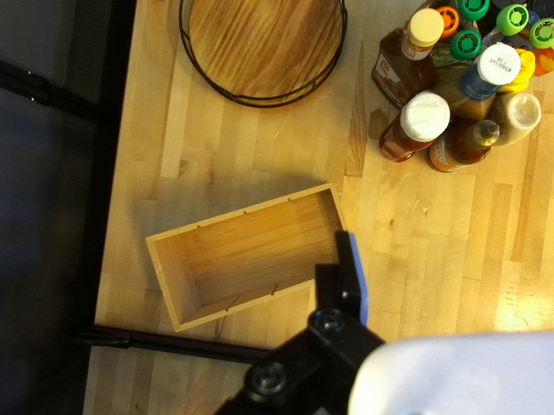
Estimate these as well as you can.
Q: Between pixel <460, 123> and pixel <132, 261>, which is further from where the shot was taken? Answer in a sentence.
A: That would be pixel <132, 261>.
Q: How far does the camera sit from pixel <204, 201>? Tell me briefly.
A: Roughly 24.9 in.
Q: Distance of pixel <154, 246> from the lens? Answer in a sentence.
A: The camera is 20.4 in from pixel <154, 246>.
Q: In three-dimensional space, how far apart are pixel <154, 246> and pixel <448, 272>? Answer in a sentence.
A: It comes to 16.6 in.
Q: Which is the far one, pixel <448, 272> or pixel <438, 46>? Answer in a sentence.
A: The farther one is pixel <448, 272>.
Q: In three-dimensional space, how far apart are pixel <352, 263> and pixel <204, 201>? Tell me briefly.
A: Just about 20.9 in.
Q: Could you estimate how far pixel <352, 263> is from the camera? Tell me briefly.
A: Roughly 4.8 in from the viewpoint.
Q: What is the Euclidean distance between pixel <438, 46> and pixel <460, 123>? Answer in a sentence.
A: I'd say 3.8 in.
